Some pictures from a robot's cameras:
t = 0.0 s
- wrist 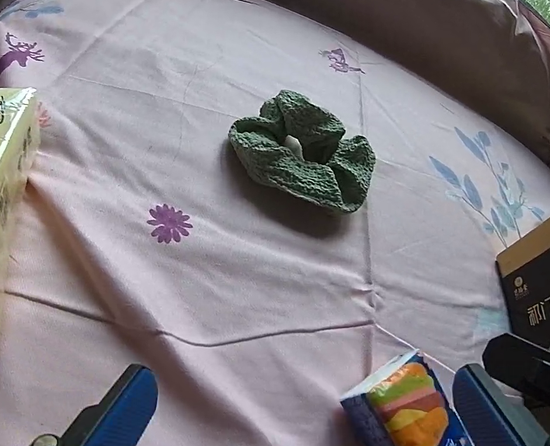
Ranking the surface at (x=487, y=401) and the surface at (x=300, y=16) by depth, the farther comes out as the surface at (x=300, y=16).
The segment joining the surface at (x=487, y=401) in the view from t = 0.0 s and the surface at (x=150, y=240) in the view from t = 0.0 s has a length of 163 mm.
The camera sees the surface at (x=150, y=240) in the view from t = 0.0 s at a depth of 177 mm.
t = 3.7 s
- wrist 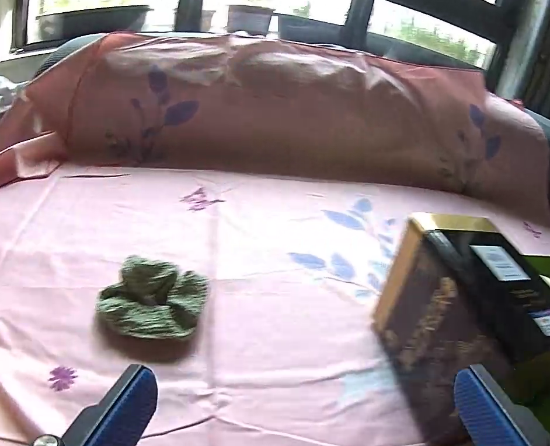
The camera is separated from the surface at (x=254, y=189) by 509 mm.
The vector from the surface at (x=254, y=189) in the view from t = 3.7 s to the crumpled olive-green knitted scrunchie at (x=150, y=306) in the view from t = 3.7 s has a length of 262 mm.
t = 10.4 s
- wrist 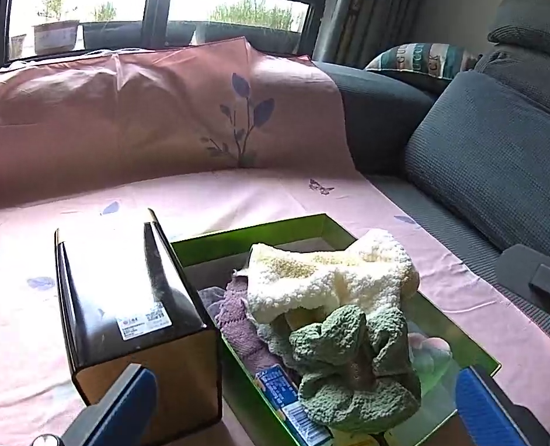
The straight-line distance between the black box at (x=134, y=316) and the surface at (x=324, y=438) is 144 mm.
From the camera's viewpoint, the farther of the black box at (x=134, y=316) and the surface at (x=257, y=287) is the surface at (x=257, y=287).
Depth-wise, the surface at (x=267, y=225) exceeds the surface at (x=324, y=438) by 191 mm.
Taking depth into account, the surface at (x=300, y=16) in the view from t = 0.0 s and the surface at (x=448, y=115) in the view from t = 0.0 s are 231 mm apart.
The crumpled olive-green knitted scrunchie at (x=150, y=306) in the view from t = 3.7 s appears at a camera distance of 288 mm.
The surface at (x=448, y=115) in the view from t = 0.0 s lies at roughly 417 mm from the camera.
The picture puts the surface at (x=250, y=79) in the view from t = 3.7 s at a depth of 560 mm.
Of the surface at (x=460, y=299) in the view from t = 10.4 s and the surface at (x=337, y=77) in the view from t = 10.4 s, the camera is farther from the surface at (x=337, y=77) in the view from t = 10.4 s.
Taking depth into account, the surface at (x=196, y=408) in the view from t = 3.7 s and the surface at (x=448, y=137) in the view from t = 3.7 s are 618 mm apart.
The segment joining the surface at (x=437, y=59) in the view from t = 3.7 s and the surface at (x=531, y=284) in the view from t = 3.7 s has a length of 1378 mm.
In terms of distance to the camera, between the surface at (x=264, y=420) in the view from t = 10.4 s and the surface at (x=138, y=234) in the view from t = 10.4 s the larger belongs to the surface at (x=138, y=234) in the view from t = 10.4 s.
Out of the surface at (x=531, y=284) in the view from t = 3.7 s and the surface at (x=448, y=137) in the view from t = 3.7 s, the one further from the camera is the surface at (x=448, y=137) in the view from t = 3.7 s.
